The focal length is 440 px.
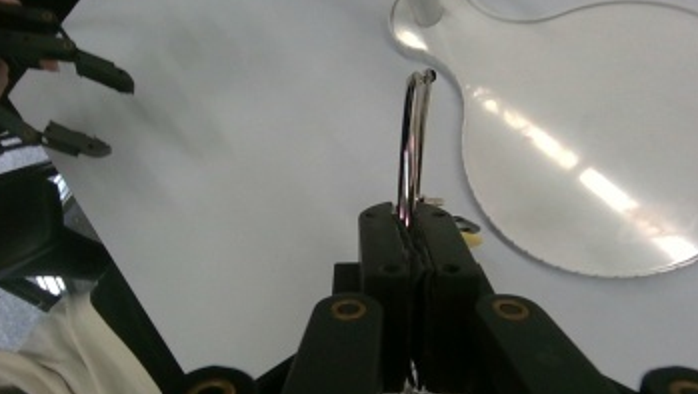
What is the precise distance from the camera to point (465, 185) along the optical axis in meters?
0.290

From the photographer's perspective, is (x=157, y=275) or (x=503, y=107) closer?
(x=503, y=107)

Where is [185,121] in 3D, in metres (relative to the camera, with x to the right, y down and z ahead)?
(-0.146, -0.067, 0.395)

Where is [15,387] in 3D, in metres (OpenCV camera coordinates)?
(-0.337, 0.192, 0.442)

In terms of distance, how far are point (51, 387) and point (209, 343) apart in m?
0.217

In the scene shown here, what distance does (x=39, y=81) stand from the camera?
48.1 cm

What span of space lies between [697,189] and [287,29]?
1.019ft

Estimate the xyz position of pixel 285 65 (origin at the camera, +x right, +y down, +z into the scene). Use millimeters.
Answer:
(-52, -108, 363)

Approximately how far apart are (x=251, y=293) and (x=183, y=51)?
233mm

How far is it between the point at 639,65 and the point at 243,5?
1.024ft

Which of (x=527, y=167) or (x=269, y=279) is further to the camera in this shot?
(x=269, y=279)

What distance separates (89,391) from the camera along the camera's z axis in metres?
0.434

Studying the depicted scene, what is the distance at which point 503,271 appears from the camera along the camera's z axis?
10.69 inches

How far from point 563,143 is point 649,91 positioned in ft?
0.184

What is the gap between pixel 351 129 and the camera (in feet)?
1.084

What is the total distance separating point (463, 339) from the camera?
0.078m

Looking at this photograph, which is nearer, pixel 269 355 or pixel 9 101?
pixel 269 355

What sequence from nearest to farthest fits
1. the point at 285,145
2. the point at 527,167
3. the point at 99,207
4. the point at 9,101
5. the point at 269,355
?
1. the point at 527,167
2. the point at 269,355
3. the point at 285,145
4. the point at 99,207
5. the point at 9,101

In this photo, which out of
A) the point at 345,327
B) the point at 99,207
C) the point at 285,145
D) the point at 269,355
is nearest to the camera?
the point at 345,327

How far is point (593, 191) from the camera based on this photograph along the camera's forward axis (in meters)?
0.251

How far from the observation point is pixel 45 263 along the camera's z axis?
0.550 metres

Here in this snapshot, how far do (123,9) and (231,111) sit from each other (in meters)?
0.184

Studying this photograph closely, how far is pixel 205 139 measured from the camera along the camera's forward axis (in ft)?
1.257
